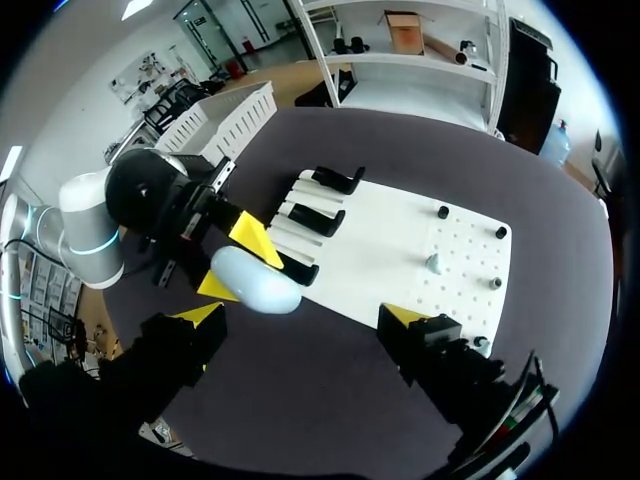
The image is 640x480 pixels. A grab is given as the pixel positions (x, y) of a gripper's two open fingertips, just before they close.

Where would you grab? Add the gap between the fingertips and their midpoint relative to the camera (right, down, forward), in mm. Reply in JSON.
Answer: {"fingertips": [[413, 274], [443, 267]], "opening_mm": 33, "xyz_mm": [117, 37, 178]}

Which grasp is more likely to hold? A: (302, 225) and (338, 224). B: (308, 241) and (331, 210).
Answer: B

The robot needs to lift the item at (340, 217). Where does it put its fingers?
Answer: [[311, 241], [327, 209]]

